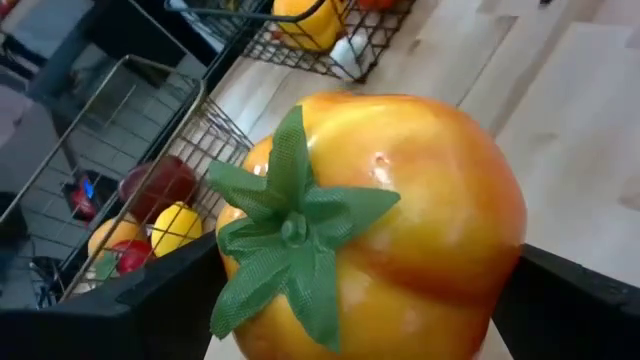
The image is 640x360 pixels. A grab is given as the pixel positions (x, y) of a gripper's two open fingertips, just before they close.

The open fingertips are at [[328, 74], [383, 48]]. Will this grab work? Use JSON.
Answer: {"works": true}

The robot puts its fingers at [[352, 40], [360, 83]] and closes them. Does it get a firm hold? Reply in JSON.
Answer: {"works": false, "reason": "slips"}

